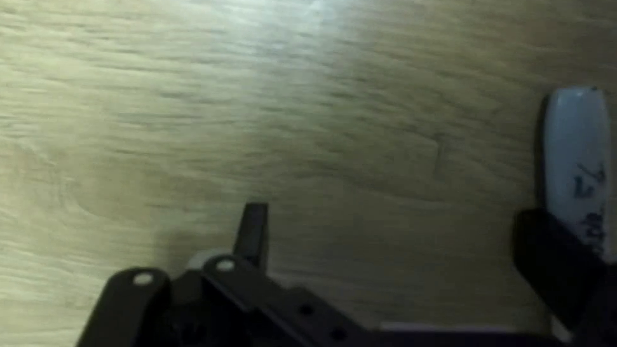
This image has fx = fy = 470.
The picture puts the spot at (425, 307) at a depth of 18 cm.
The camera is separated from the spot at (27, 78) by 15 cm.
The spot at (117, 96) is at a depth of 15 cm.
The z-distance from the camera to the spot at (132, 262) is 17 cm.
The distance between the lens and the spot at (86, 183) is 16 cm.
From the lens, the spot at (107, 190) is about 16 cm away.
The spot at (610, 118) has a depth from the camera of 16 cm.
